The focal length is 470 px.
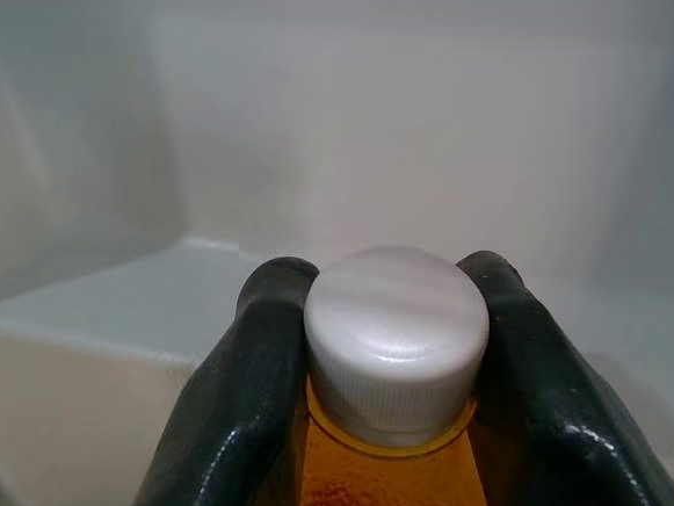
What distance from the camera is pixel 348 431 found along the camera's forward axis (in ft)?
0.229

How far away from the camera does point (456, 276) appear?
0.077m

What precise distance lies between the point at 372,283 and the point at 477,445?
0.098 ft

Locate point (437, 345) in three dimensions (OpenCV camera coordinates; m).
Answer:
(0.014, 0.013, 0.064)

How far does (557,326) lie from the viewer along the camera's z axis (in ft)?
0.225

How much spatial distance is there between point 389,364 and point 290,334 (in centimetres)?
1.4

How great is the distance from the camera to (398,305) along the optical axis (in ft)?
0.228

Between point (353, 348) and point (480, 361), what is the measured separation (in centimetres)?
2.0

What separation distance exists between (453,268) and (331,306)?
0.024 metres

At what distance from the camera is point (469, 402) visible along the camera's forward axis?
0.073 meters

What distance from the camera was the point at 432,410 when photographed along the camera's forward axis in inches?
2.58

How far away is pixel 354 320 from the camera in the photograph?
2.63 inches

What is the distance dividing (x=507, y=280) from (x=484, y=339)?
0.64 inches

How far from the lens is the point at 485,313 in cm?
7.1

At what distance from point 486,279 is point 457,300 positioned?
1.1 cm

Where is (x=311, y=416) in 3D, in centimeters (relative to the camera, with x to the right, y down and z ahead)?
(-0.4, 2.5, 7.2)

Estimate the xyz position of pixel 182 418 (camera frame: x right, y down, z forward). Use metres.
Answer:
(-0.019, 0.021, 0.060)

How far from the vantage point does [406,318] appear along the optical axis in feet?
0.222
